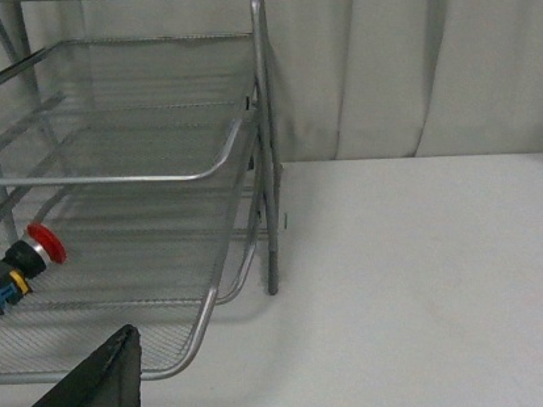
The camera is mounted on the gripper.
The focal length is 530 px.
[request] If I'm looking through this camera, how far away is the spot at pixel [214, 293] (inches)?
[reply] 13.1 in
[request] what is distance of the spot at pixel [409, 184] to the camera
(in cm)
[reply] 71.5 cm
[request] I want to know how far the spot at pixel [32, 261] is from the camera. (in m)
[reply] 0.403 m
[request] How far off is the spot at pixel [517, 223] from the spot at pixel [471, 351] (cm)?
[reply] 23.4 cm
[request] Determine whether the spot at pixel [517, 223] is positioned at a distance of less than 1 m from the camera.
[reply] yes
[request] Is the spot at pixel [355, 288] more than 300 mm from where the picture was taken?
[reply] yes
